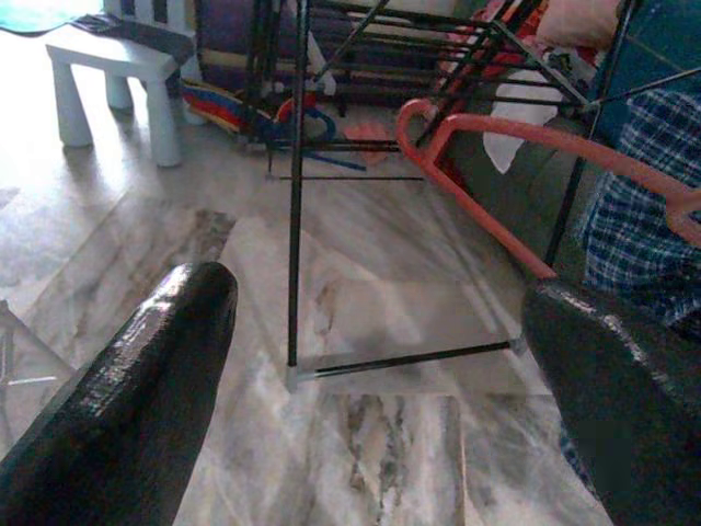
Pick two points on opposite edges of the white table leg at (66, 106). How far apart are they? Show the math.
Real span ≈ 19.7 cm
Edges: (54, 62), (78, 146)
Apparent span = √((78 - 54)² + (146 - 62)²) = 87 px
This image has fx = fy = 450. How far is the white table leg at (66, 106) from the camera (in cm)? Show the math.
Distance = focal length × real span / apparent span = 450 × 19.7 / 87 = 101.9 cm
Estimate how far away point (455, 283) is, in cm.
111.3
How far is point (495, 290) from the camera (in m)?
1.130
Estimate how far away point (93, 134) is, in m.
1.159
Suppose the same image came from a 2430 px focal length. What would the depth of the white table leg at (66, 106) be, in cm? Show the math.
Distance = focal length × real span / apparent span = 2430 × 19.7 / 87 = 550.2 cm
